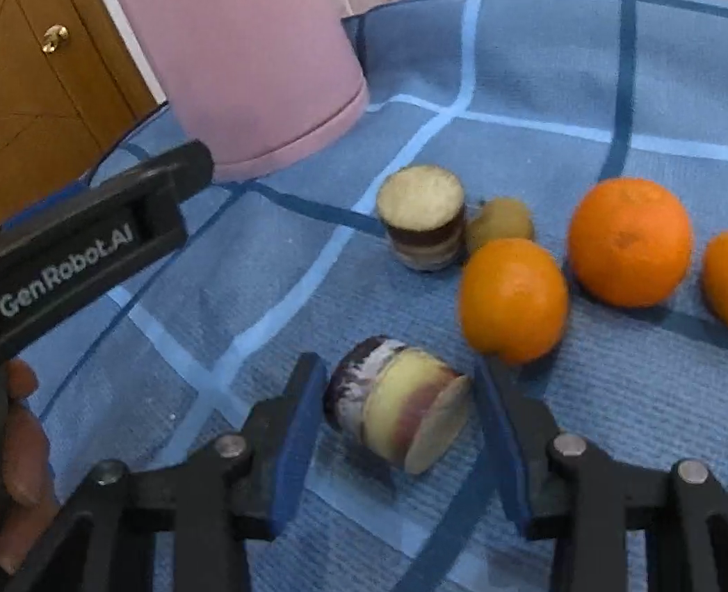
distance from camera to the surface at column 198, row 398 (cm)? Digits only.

16.3

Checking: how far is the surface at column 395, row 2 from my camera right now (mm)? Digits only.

272

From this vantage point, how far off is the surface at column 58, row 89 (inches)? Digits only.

27.0

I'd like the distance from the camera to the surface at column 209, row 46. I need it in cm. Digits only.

20.3

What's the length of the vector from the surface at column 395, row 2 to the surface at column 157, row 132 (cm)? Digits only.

24.1

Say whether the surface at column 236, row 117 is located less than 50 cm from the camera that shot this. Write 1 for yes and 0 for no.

1

